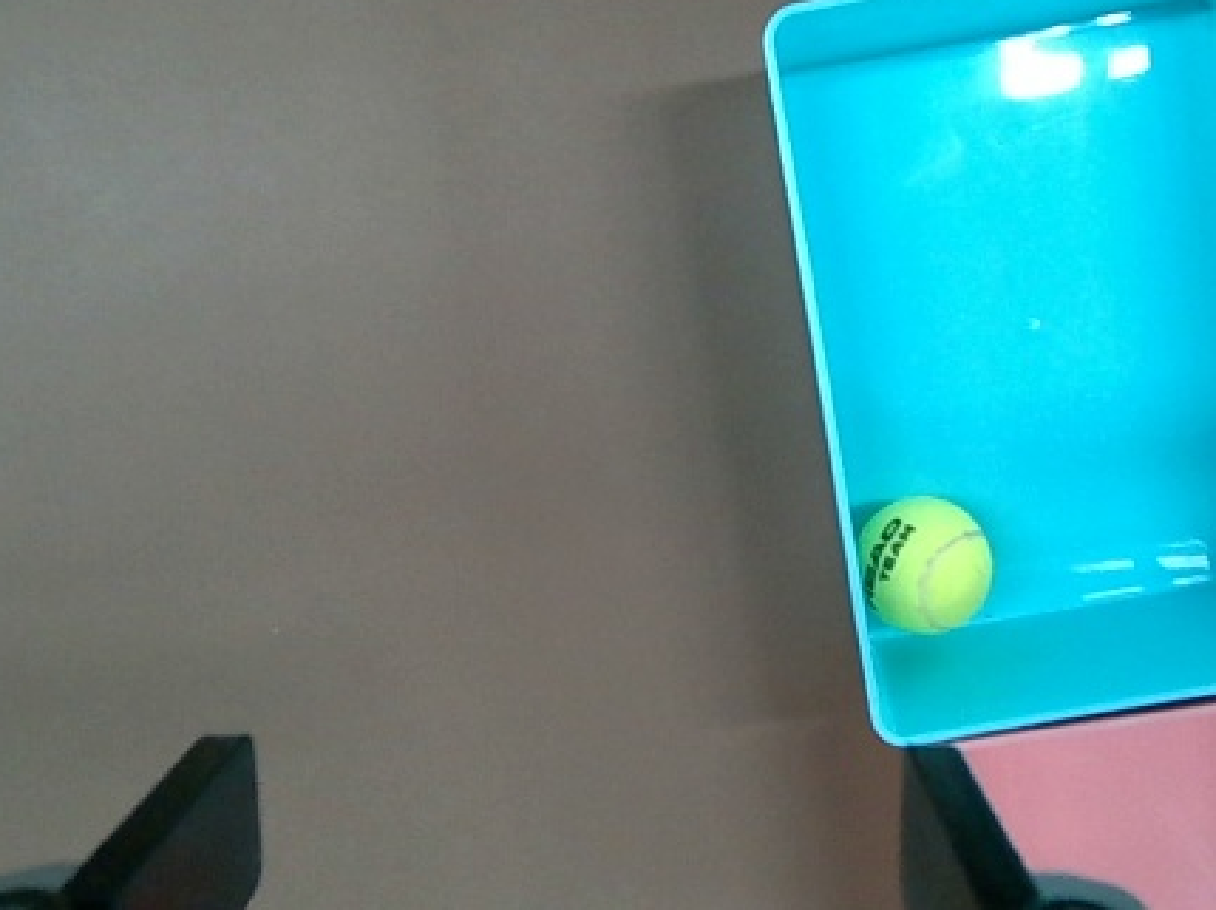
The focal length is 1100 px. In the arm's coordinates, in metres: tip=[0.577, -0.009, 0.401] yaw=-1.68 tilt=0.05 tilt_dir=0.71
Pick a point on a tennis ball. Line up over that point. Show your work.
Tennis ball: pixel (922, 548)
Where the gripper would land: (662, 422)
Error right in the picture ~ 0.123 m
Error up in the picture ~ -0.054 m
Picture right, in the arm's axes = (cos(yaw), sin(yaw)) = (cos(-1.68), sin(-1.68)) = (-0.109, -0.994)
Picture up, in the arm's axes = (-sin(yaw), cos(yaw)) = (0.994, -0.109)
Move = error right * picture right + error up * picture up = 0.123 * (-0.109, -0.994) + (-0.054) * (0.994, -0.109) = (-0.067, -0.116) m
New position = tip + move = (0.577, -0.009) + (-0.067, -0.116) = (0.510, -0.125) m
Length of the move = sqrt((-0.067)**2 + (-0.116)**2) = 0.134 m
Lined up already (within 0.02 m)? 0.134 >= 0.02, so no
